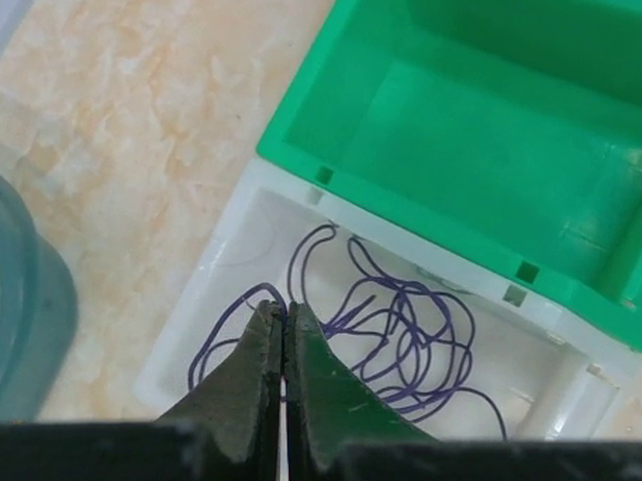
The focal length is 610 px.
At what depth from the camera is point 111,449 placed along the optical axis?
0.033m

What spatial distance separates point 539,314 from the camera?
22.7 cm

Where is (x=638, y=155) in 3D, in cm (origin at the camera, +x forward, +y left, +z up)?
(29.7, -15.1, 4.1)

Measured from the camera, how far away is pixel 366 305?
0.320 metres

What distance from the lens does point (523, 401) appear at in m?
0.294

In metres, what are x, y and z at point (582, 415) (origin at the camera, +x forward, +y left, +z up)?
(0.252, -0.105, -0.071)

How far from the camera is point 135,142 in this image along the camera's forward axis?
378 mm

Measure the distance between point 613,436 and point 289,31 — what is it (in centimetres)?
27.4

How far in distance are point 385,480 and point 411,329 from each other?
0.932ft

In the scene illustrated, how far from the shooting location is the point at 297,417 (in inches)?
3.21

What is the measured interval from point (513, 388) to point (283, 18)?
24.3 centimetres

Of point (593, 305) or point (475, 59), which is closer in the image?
point (593, 305)

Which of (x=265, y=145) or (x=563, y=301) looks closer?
(x=563, y=301)

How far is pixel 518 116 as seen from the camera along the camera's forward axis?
316mm

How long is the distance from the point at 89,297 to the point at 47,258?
3.6cm

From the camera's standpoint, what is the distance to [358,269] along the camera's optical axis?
1.062 feet
